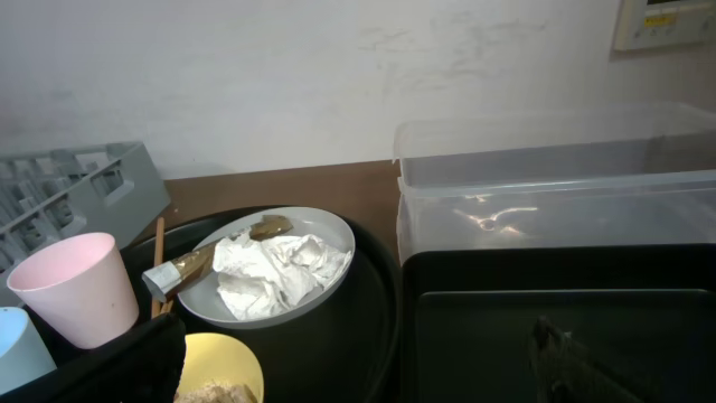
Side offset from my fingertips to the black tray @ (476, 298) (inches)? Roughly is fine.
right: 4
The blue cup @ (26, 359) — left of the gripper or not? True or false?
True
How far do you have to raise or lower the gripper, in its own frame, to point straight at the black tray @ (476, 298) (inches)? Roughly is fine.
down: 6
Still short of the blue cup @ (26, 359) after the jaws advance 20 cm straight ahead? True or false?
False
